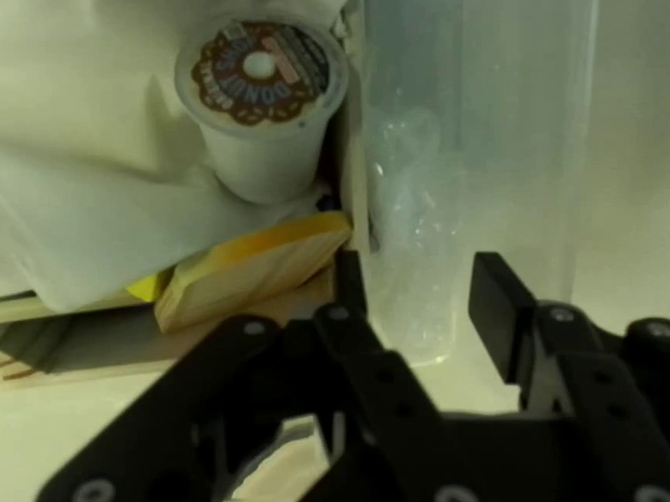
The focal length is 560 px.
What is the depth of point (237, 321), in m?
0.119
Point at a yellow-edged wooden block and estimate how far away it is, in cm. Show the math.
Position in the image: (248, 264)
Edge pixels: (154, 310), (350, 225)
Span in the image = √((350 − 154)² + (310 − 225)²) = 214 px
Actual span ≈ 6.9 cm
Depth = focal length × actual span ÷ span in the image = 560 × 6.9 ÷ 214 = 18.1 cm
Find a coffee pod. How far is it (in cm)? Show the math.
Position in the image: (263, 101)
Edge pixels: (221, 182), (284, 15)
Span in the image = √((284 − 221)² + (182 − 15)²) = 178 px
Actual span ≈ 5.4 cm
Depth = focal length × actual span ÷ span in the image = 560 × 5.4 ÷ 178 = 17.0 cm
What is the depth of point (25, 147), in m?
0.153
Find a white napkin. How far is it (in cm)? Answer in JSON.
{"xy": [25, 124], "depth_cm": 15.4}
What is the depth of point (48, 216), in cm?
14.4
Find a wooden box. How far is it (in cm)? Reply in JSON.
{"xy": [124, 344], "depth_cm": 20.0}
